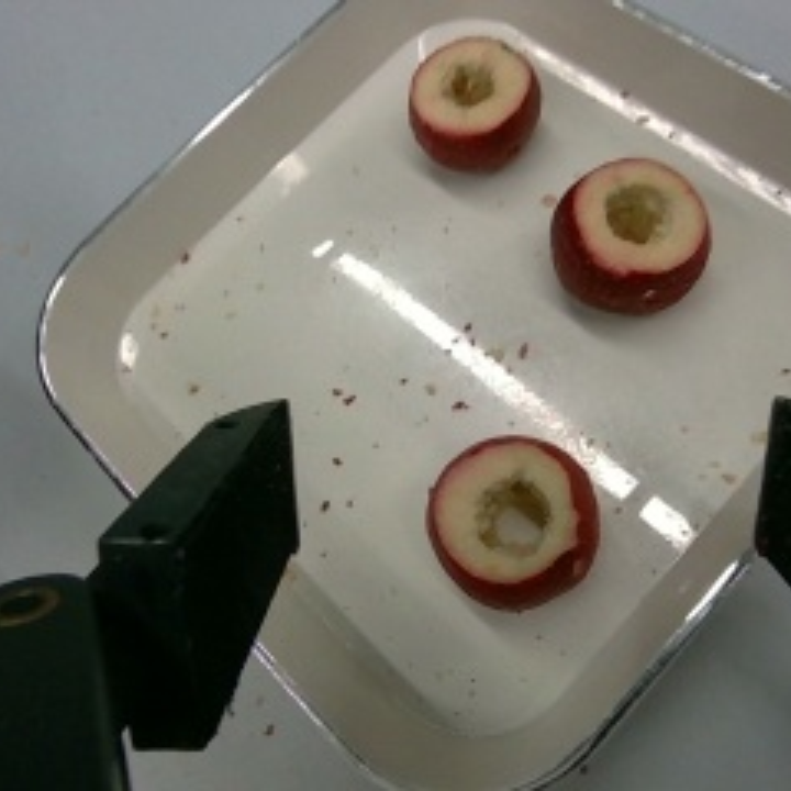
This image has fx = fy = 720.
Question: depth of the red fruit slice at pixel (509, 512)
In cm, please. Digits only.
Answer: 13.3

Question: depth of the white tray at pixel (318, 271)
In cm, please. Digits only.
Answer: 16.9

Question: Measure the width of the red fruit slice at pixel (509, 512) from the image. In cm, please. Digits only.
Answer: 2.9

